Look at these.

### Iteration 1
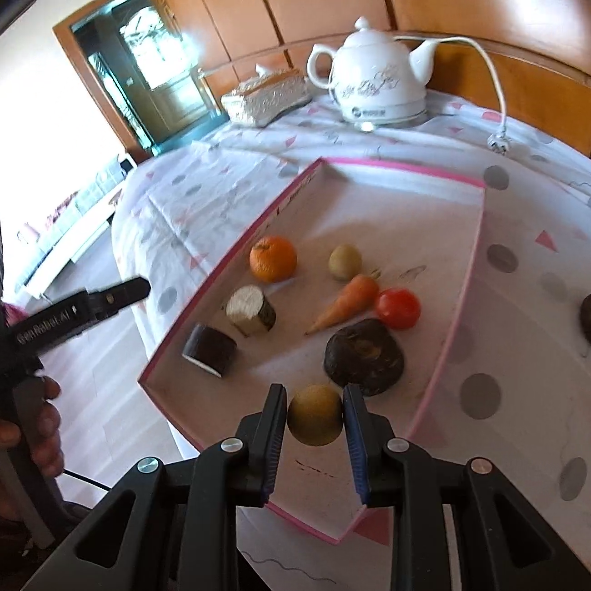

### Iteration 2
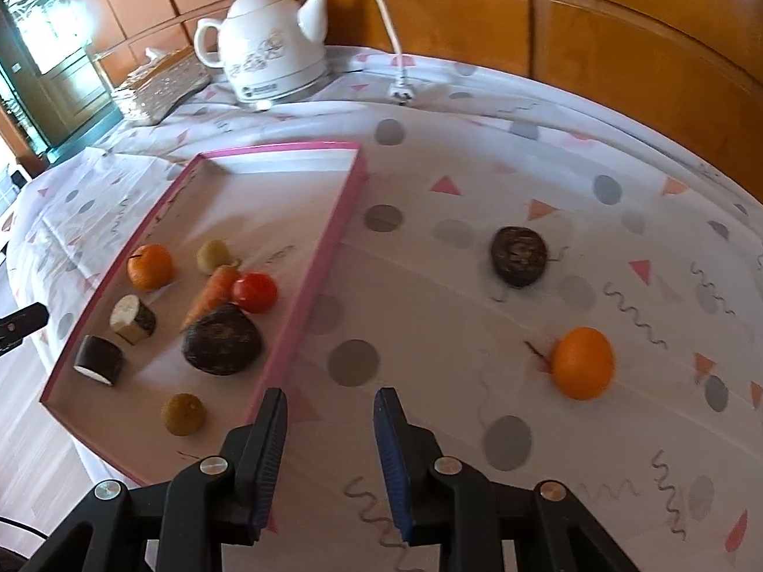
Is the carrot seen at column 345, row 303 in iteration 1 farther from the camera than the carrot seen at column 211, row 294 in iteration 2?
no
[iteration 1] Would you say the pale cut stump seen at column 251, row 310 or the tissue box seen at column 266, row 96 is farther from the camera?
tissue box
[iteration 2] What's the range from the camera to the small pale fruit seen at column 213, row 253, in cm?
25.8
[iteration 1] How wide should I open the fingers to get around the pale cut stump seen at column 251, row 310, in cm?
3.2
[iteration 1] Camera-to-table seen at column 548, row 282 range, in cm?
17.2
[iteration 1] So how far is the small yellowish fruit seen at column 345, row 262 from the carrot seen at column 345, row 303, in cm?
3.3
